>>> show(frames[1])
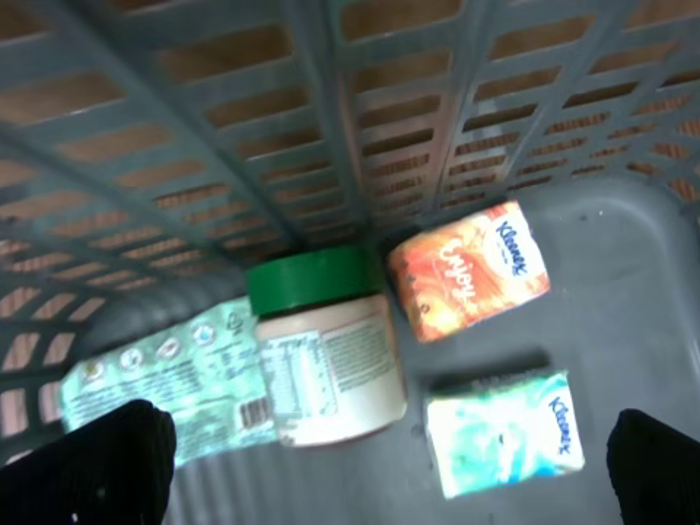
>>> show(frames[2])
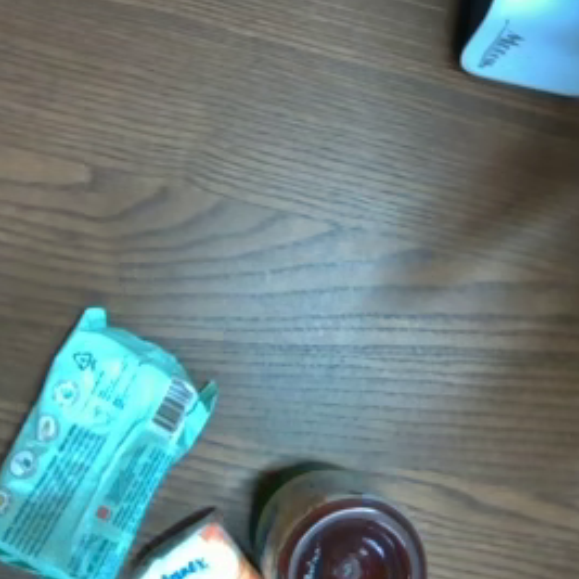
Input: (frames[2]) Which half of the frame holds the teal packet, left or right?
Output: left
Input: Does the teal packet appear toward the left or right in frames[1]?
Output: right
